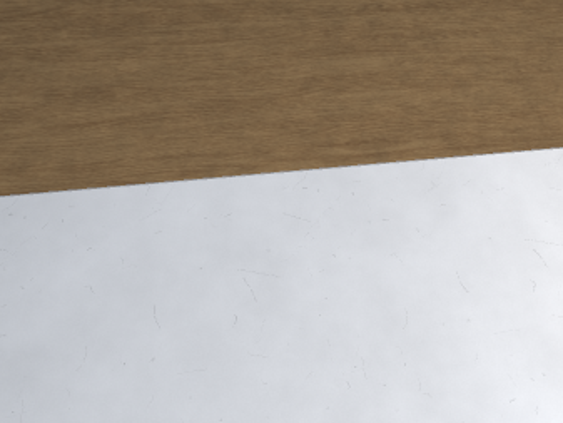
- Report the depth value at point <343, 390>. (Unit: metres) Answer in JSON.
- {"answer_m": 0.30}
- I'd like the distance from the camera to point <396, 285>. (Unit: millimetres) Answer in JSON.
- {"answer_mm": 322}
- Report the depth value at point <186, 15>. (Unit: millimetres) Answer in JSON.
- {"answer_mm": 1589}
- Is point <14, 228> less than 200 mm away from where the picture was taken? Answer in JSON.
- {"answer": false}
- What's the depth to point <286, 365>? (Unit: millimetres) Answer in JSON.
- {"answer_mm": 308}
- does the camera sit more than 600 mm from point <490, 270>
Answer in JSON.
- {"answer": false}
